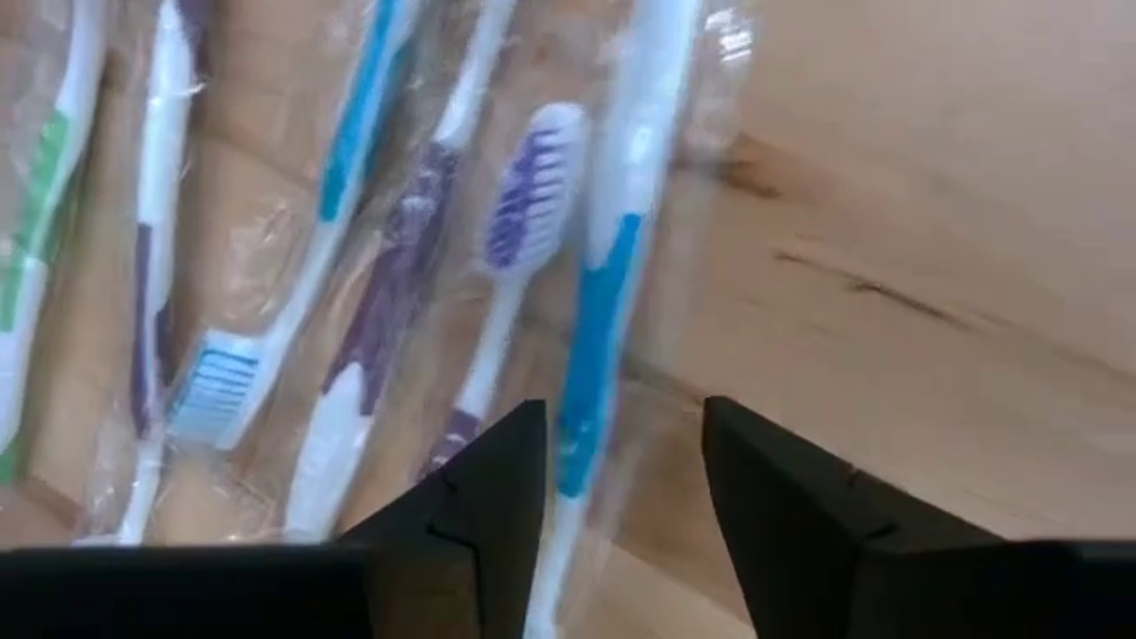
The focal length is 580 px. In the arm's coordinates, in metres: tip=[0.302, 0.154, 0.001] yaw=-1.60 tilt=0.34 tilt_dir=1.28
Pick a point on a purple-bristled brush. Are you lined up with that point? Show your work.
Purple-bristled brush: pixel (517, 233)
Where the gripper would land: (640, 407)
Gap right in the picture ≈ -0.021 m
Gap up in the picture ≈ 0.034 m
Picture right, in the arm's axes = (cos(yaw), sin(yaw)) = (cos(-1.60), sin(-1.60)) = (-0.029, -1.000)
Picture up, in the arm's axes = (-sin(yaw), cos(yaw)) = (1.000, -0.029)
Move = gap right × picture right + gap up × picture up = -0.021 × (-0.029, -1.000) + 0.034 × (1.000, -0.029) = (0.035, 0.020) m
Target = tip + move = (0.302, 0.154) + (0.035, 0.020) = (0.337, 0.174) m
Distance to move = √(0.035² + 0.020²) = 0.040 m
Lined up (within 0.02 m)? 0.040 ≥ 0.02, so no
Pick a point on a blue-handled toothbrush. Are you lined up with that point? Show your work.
Blue-handled toothbrush: pixel (595, 357)
Where the gripper would land: (640, 407)
Gap right in the picture ≈ -0.007 m
Gap up in the picture ≈ 0.011 m
Picture right, in the arm's axes = (cos(yaw), sin(yaw)) = (cos(-1.60), sin(-1.60)) = (-0.029, -1.000)
Picture up, in the arm's axes = (-sin(yaw), cos(yaw)) = (1.000, -0.029)
Move = gap right × picture right + gap up × picture up = -0.007 × (-0.029, -1.000) + 0.011 × (1.000, -0.029) = (0.011, 0.007) m
Target = tip + move = (0.302, 0.154) + (0.011, 0.007) = (0.313, 0.161) m
Distance to move = √(0.011² + 0.007²) = 0.013 m
Lined up (within 0.02 m)? 0.013 < 0.02, so yes
